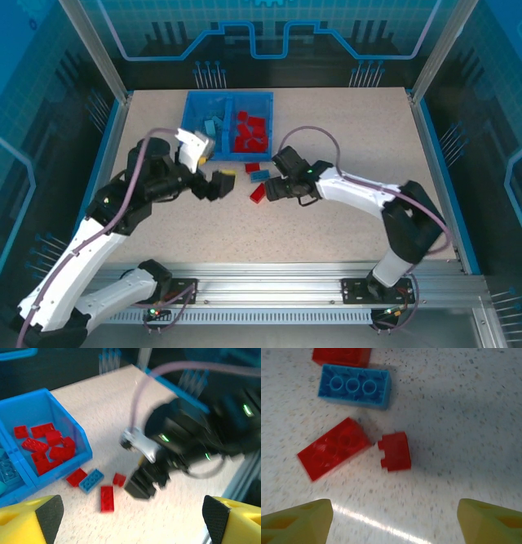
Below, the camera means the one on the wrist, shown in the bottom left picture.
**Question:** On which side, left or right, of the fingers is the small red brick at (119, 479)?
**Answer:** Left.

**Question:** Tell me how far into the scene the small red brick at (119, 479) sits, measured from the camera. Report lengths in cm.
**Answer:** ~42.3 centimeters.

